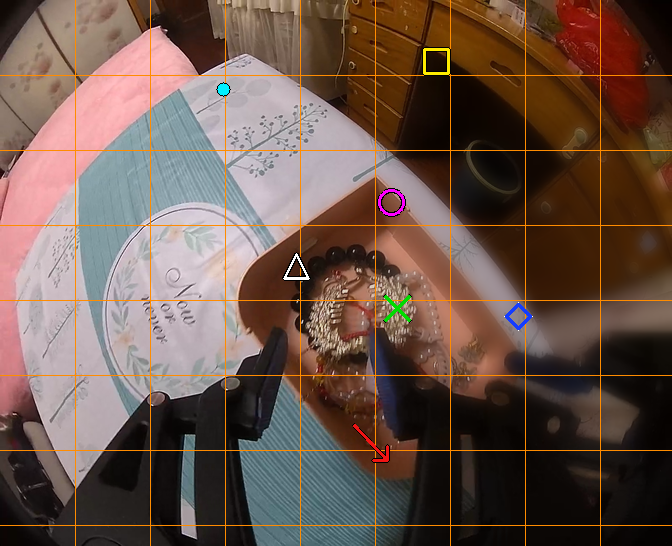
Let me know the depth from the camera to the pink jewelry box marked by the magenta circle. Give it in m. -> ~0.179 meters
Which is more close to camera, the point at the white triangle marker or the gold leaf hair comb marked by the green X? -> the gold leaf hair comb marked by the green X
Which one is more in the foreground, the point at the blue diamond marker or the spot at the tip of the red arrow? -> the spot at the tip of the red arrow
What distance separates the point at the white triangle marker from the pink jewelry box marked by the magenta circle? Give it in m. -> ~0.085 meters
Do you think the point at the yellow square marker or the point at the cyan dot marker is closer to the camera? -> the point at the cyan dot marker
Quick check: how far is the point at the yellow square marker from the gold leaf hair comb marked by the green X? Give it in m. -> ~0.812 meters
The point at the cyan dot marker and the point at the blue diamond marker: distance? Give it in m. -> ~0.452 meters
